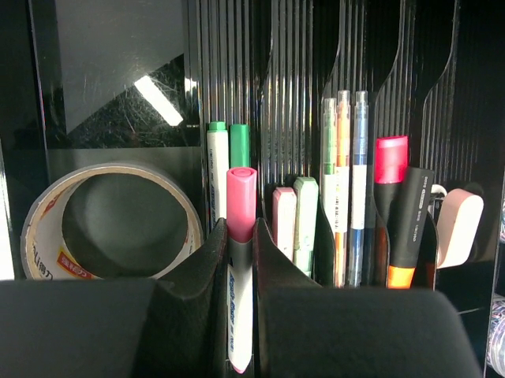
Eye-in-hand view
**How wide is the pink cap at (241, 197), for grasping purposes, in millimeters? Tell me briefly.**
Edge to edge, the pink cap at (241, 197) spans 12 mm.

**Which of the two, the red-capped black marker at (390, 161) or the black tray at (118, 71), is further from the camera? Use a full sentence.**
Given the red-capped black marker at (390, 161) and the black tray at (118, 71), the farther one from the lens is the red-capped black marker.

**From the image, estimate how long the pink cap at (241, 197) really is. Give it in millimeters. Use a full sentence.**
The real-world length of the pink cap at (241, 197) comes to approximately 33 mm.

